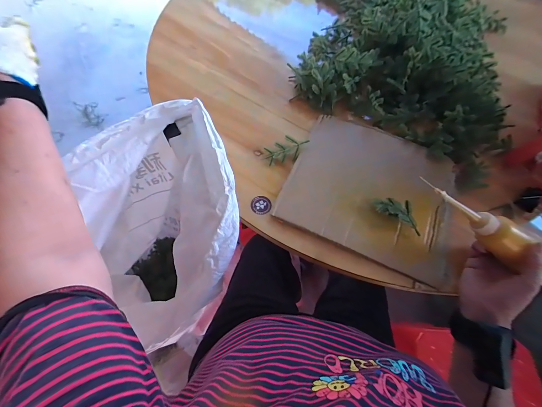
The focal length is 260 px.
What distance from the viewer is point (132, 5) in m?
1.880

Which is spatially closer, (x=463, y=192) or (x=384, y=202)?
(x=384, y=202)

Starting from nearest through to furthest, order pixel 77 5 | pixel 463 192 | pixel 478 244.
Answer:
pixel 478 244 → pixel 463 192 → pixel 77 5

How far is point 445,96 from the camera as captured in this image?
516 millimetres

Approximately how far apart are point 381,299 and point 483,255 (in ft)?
0.855

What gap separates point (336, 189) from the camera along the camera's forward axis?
449 millimetres

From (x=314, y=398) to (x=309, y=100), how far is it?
1.613ft

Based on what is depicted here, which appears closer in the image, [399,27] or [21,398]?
[21,398]

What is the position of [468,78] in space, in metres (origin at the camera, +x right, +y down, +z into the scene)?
(0.370, -0.234, 0.493)

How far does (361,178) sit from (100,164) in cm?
47.2

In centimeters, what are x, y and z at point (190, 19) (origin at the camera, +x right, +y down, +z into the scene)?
(-19.8, -45.4, 64.7)

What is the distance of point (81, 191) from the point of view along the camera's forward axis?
1.514ft

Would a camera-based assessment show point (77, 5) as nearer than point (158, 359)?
No

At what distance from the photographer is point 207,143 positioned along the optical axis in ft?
1.434

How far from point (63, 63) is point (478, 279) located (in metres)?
2.165

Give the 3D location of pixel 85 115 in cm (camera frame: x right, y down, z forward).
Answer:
(-100.3, -47.9, 142.4)

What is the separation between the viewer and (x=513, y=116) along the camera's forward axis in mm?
631

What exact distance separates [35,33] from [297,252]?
2251mm

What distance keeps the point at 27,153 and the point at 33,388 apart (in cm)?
22.1

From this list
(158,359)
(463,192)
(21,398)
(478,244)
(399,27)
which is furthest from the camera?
(158,359)

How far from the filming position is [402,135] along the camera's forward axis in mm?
511

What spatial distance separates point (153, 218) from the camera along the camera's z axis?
2.490ft

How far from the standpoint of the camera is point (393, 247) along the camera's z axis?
1.370ft
